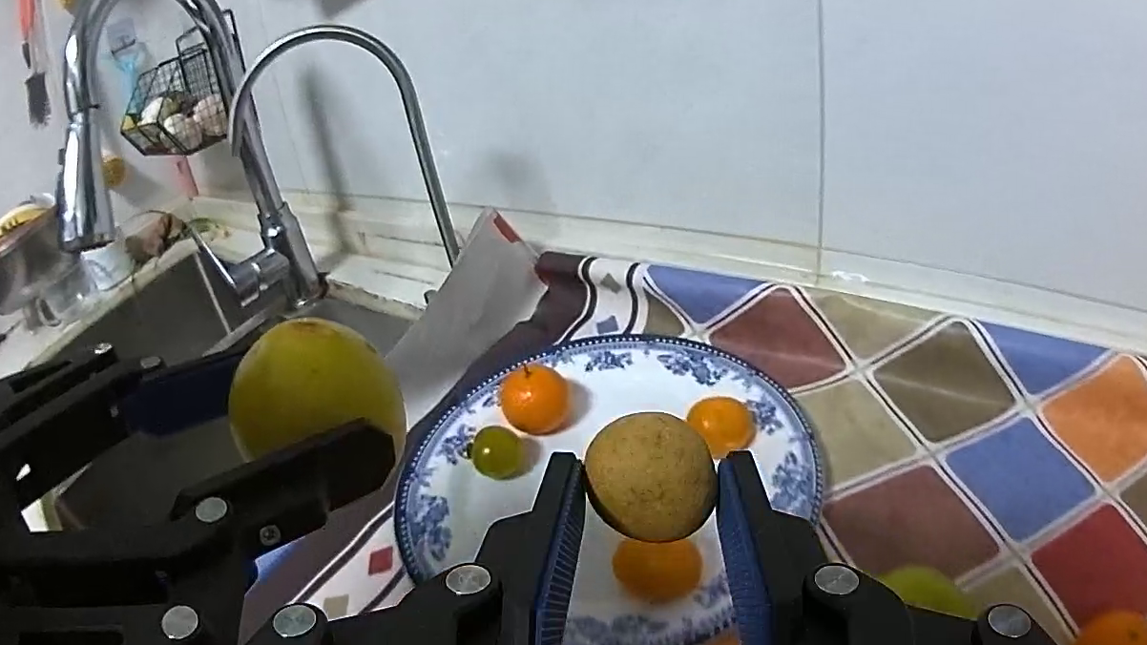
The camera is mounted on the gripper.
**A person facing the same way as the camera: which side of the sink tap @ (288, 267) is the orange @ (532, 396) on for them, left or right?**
right

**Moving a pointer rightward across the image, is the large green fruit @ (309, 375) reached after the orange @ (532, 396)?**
no

